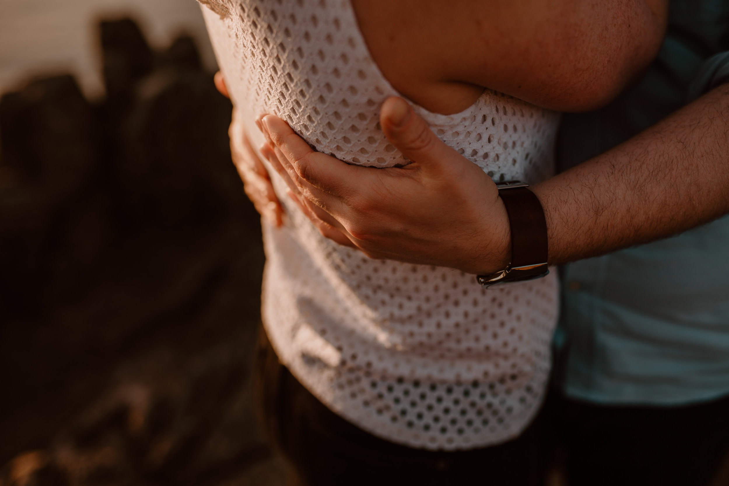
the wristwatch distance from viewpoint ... 37 cm
